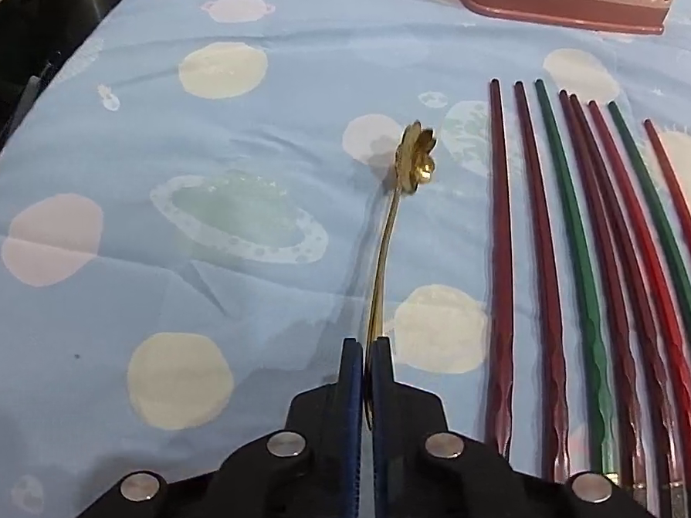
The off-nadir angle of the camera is 30 degrees.
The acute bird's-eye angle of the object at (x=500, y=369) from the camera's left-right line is 85 degrees.
